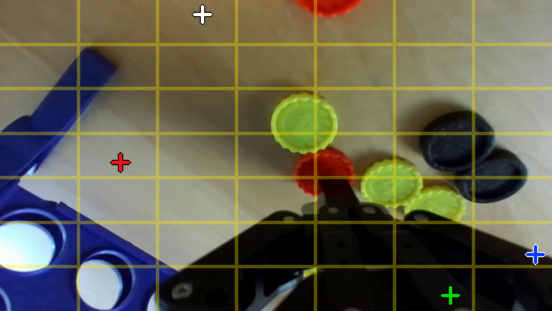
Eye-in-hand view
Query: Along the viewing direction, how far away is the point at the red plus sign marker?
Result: 18.7 cm.
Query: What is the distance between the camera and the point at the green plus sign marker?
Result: 7.4 cm.
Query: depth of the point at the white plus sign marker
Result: 13.0 cm.
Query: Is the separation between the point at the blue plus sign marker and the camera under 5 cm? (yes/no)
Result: No.
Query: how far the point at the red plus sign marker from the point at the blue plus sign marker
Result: 19.6 cm.
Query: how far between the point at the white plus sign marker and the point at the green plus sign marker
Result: 12.8 cm.
